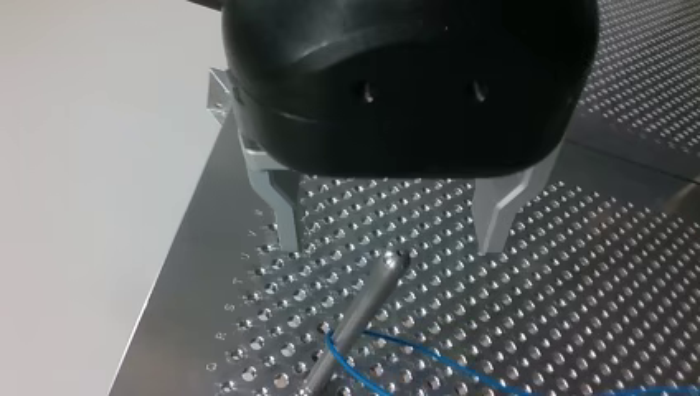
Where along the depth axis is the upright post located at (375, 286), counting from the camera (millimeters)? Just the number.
205
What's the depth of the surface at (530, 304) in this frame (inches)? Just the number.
15.9
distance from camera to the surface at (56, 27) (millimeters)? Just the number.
470
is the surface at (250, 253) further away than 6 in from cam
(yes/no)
yes
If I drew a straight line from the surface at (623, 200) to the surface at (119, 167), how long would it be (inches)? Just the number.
18.6
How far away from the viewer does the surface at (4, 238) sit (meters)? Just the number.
0.346
